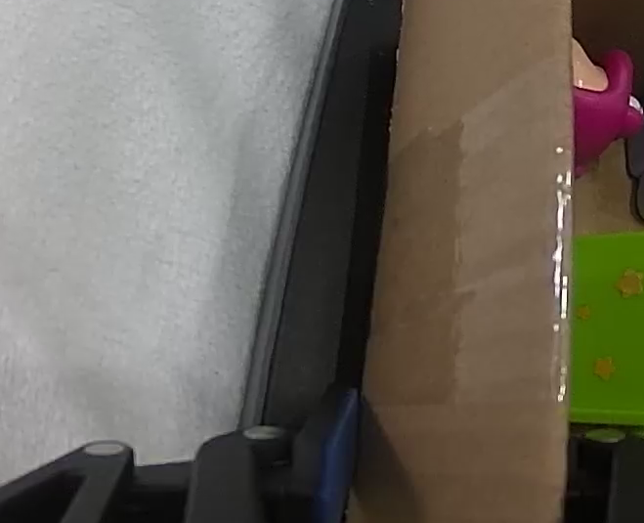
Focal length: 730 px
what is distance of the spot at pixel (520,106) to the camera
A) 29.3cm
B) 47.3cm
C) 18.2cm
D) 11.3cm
D
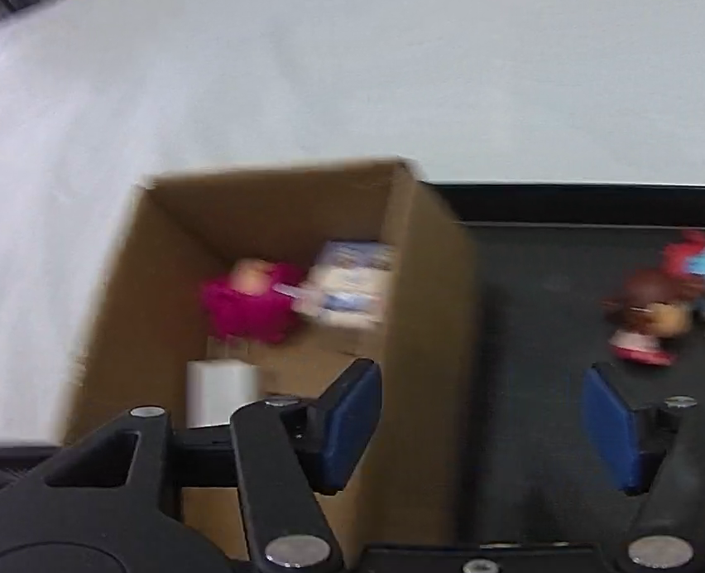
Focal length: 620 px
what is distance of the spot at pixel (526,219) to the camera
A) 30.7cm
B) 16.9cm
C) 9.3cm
A
